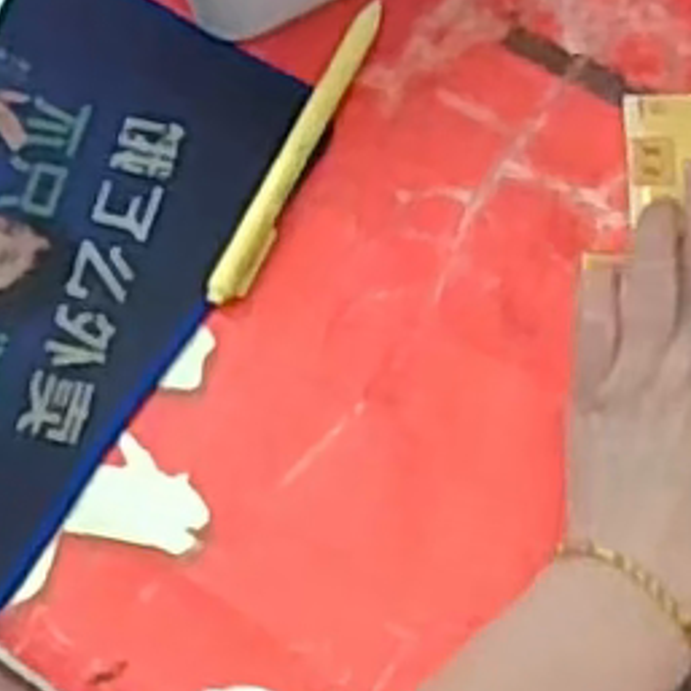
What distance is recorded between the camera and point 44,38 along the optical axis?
63.3 cm

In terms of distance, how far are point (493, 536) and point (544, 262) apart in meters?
0.104

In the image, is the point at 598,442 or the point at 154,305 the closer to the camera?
the point at 598,442

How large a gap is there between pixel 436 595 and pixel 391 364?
8.6 cm

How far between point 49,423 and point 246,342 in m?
0.077

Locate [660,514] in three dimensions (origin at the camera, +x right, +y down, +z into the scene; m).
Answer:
(0.098, 0.053, 0.496)

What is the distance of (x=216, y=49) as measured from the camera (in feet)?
2.049

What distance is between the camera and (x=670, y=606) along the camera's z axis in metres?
0.478

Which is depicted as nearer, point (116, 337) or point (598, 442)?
point (598, 442)

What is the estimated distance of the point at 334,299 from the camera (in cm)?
58.6

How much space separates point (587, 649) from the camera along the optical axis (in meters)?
0.455

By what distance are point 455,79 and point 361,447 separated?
0.502ft

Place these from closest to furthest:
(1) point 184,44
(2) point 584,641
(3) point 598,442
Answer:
(2) point 584,641 < (3) point 598,442 < (1) point 184,44

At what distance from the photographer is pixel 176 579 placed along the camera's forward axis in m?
0.562

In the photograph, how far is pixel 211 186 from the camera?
1.973 ft

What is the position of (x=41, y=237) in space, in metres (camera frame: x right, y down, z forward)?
(-0.116, -0.041, 0.604)

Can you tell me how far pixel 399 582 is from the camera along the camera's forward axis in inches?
21.51

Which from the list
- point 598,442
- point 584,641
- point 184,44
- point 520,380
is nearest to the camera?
point 584,641

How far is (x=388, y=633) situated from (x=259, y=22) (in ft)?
0.807

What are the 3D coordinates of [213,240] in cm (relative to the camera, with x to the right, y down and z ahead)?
(-5.0, -4.0, 59.4)

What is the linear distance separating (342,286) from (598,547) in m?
0.148

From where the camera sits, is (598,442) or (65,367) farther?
(65,367)

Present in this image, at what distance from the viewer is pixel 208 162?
605mm
